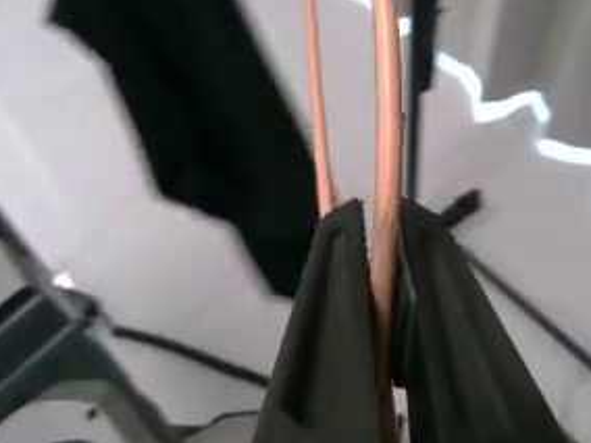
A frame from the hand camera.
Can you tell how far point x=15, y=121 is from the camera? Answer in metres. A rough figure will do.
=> 1.69 metres
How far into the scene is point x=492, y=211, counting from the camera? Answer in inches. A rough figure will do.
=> 56 inches
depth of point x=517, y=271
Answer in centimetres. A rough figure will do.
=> 134 centimetres
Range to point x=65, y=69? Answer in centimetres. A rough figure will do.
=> 177 centimetres
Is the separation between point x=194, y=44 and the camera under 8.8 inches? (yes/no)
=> No
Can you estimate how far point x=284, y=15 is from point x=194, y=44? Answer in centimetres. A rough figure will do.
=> 134 centimetres
